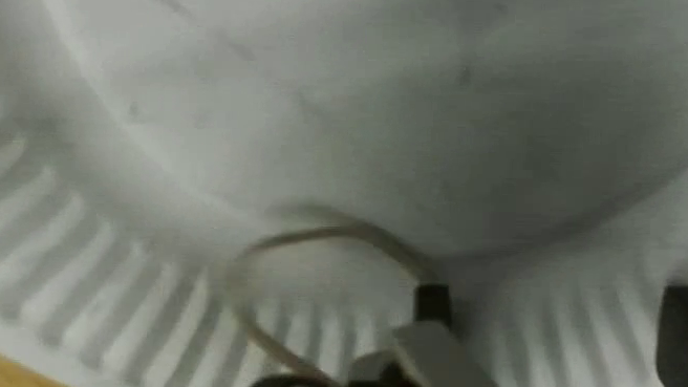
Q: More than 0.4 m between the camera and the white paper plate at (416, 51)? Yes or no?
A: no
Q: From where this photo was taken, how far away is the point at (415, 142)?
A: The camera is 0.161 m from the point at (415, 142).
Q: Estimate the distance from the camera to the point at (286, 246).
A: I'd say 0.170 m.
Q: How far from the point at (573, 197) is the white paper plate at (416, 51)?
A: approx 0.046 m
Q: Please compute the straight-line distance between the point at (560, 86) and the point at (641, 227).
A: Roughly 0.036 m.
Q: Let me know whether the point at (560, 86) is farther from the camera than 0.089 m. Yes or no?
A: yes
